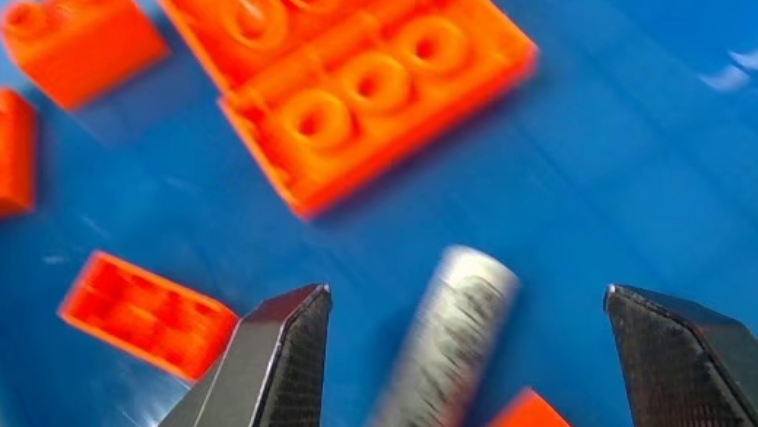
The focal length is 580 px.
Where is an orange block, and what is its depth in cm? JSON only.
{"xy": [81, 38], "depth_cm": 14.8}
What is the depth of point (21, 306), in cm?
14.1
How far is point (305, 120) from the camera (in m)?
0.132
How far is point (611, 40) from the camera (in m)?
0.142
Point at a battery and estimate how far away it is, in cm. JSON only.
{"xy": [412, 426], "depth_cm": 10.8}
